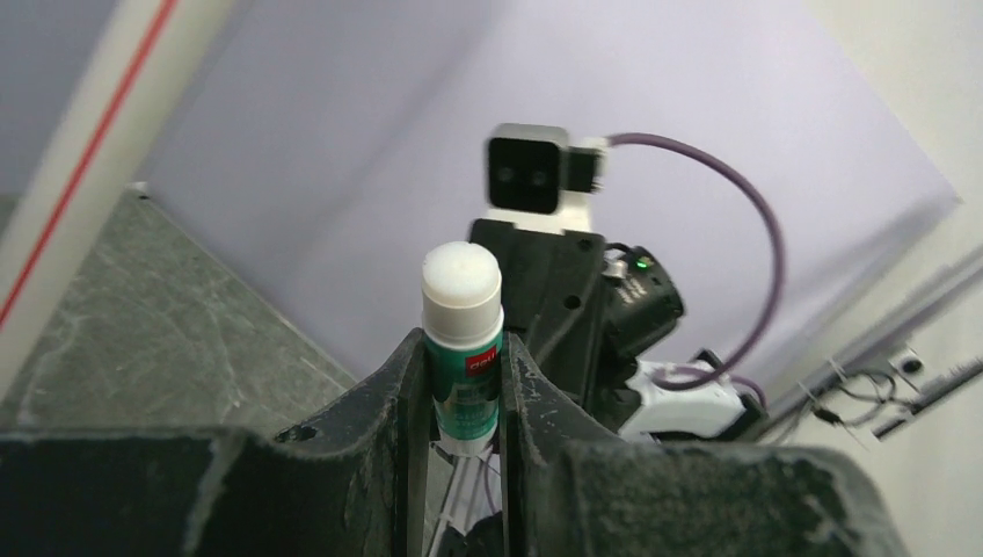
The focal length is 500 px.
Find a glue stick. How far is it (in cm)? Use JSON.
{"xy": [461, 275], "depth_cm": 10.7}
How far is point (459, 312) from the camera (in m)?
0.106
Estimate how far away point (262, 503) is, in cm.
3.2
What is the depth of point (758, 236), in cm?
79.4
